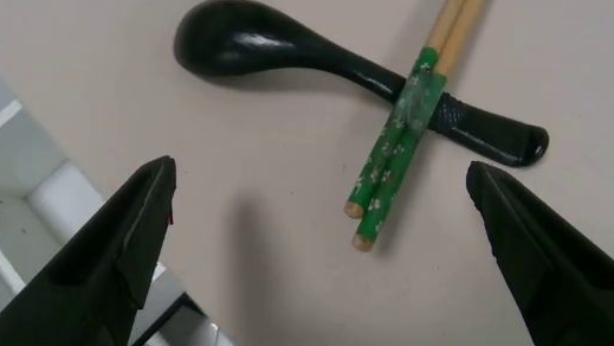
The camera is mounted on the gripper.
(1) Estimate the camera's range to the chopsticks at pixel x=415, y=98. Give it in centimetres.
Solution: Along the camera's viewing axis, the chopsticks at pixel x=415, y=98 is 17.8 cm out.
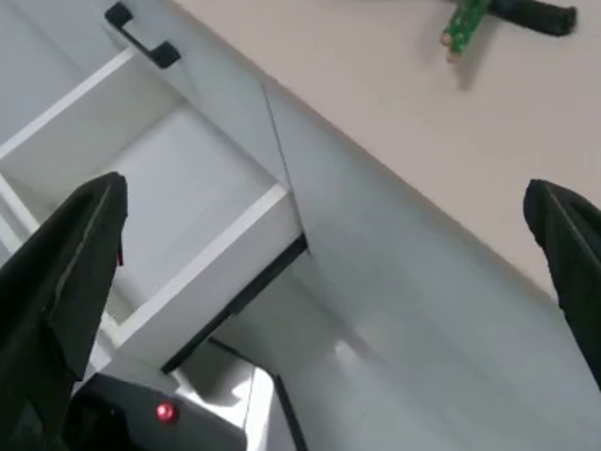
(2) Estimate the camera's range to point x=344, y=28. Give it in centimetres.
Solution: Along the camera's viewing axis, point x=344, y=28 is 35.7 cm out.
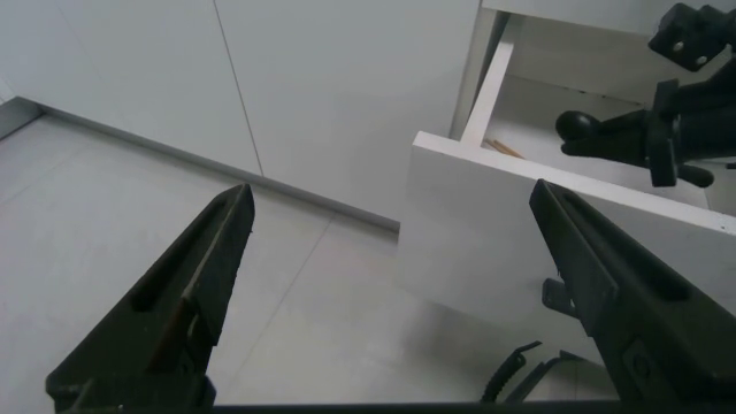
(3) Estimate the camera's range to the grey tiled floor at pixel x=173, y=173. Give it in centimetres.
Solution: Along the camera's viewing axis, the grey tiled floor at pixel x=173, y=173 is 96.9 cm out.
